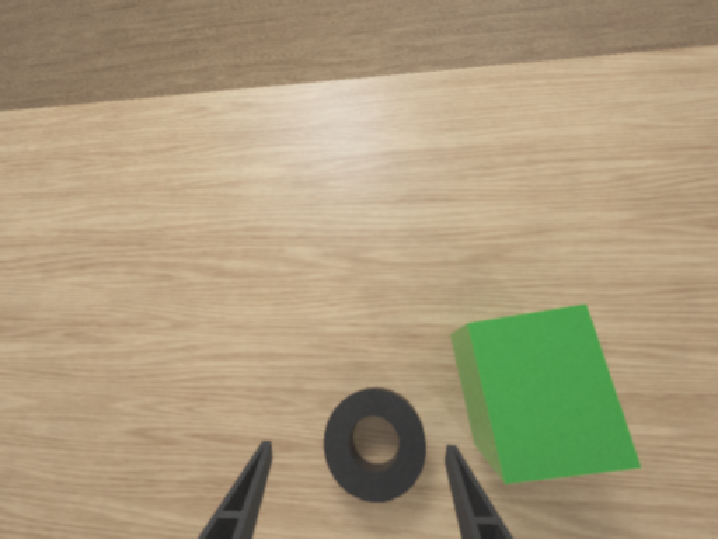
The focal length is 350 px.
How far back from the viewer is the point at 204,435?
0.826 feet

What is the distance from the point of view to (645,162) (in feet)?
0.843

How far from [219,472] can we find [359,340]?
0.135 meters

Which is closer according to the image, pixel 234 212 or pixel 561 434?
pixel 561 434

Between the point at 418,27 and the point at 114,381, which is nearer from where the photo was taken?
the point at 114,381

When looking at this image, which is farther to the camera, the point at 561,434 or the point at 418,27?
the point at 418,27

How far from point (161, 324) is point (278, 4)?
1.440m

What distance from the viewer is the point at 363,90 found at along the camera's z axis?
31.0cm

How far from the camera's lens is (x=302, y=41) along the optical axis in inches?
48.00

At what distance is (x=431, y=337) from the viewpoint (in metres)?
0.247

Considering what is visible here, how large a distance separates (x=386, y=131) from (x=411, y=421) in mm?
228

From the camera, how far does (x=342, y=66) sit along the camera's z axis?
116.5cm

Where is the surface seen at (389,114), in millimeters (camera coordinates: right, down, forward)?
(26, -134, 299)

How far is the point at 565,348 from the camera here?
0.531 ft

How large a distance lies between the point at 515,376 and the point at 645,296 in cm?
14.4

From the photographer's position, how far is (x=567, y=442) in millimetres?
152

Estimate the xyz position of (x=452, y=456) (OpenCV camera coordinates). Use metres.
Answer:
(0.036, 0.071, 0.132)
